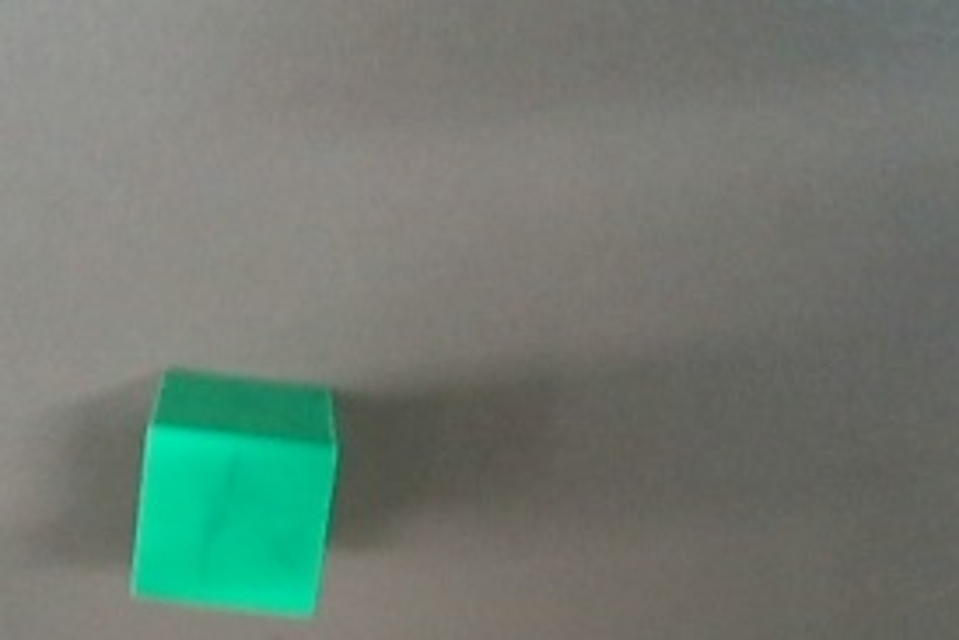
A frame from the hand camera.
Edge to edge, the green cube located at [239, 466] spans 1.3 in.
